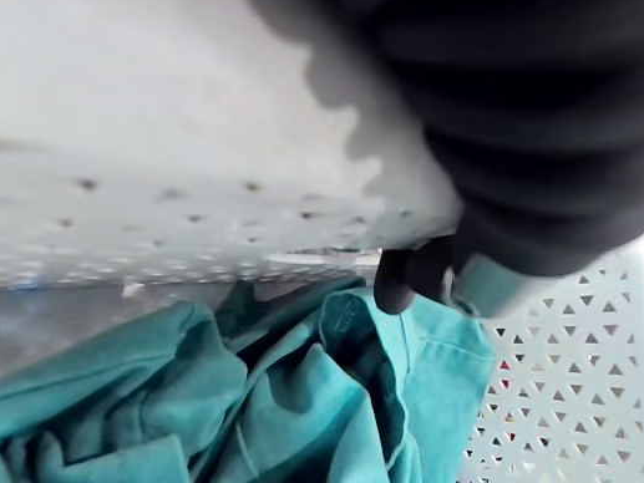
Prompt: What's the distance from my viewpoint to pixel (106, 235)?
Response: Roughly 6.8 centimeters

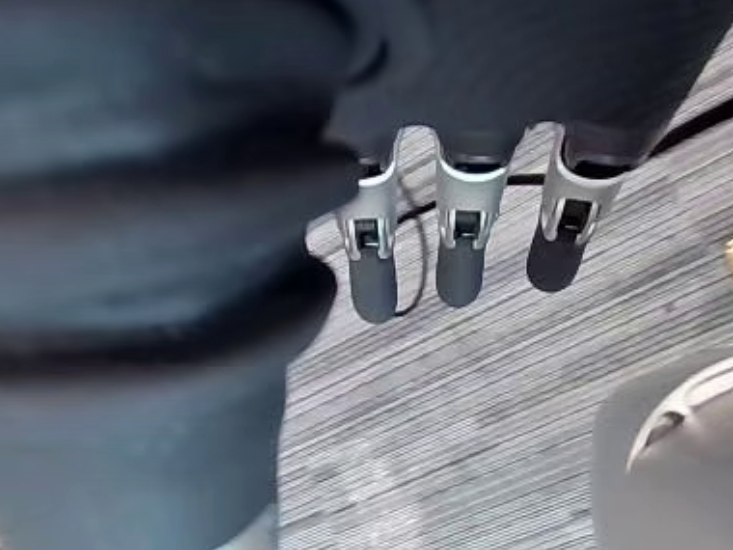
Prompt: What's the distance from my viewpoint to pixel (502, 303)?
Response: Roughly 60.1 centimeters

